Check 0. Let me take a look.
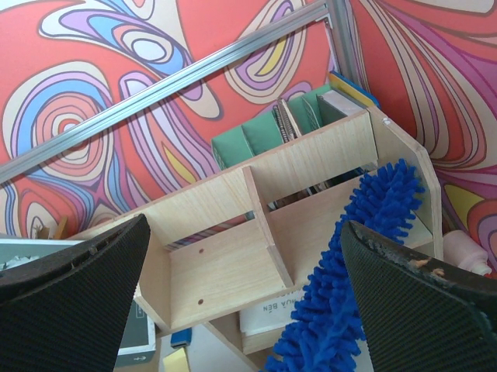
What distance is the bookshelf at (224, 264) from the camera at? 18.5 in
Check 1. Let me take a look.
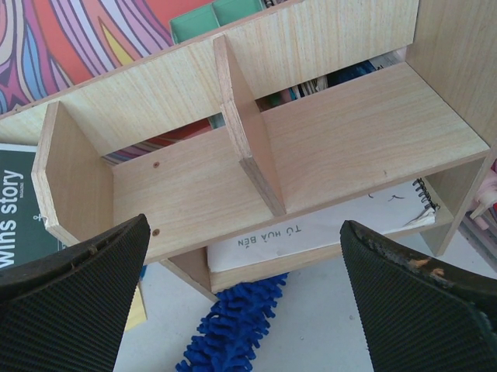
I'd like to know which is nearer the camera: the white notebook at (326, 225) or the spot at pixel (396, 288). The spot at pixel (396, 288)
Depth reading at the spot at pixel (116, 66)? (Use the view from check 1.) 23.7 in
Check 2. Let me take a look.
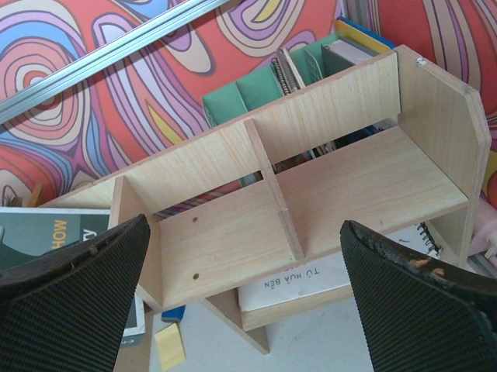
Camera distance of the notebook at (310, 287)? 17.2 in
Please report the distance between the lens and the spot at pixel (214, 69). 25.6 in
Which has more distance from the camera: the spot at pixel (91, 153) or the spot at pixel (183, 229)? The spot at pixel (91, 153)
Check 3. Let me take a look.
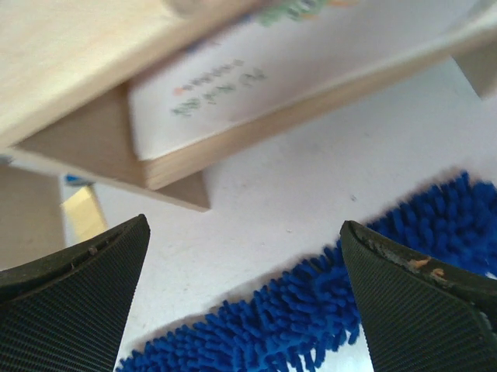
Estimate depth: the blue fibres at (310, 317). 11.1 in
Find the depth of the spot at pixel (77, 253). 3.8 in
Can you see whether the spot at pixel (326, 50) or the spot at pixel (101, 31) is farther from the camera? The spot at pixel (326, 50)
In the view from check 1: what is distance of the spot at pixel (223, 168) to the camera 13.2 in
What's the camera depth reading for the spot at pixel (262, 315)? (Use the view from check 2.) 17.8 in
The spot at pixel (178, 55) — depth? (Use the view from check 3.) 10.7 in
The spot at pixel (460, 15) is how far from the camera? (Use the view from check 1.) 9.8 in
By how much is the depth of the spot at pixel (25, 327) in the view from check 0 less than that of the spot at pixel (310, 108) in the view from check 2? 11.8 in
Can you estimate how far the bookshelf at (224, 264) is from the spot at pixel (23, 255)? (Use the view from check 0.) 10.8 in
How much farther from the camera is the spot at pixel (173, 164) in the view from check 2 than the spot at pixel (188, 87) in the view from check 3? 5.4 in
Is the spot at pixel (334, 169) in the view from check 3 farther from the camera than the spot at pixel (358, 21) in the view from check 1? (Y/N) Y
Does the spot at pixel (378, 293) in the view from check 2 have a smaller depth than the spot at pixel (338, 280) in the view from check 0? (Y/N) Y
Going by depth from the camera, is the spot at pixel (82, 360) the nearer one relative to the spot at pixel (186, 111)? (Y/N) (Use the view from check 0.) Y
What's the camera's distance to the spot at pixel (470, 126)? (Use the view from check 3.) 11.8 in
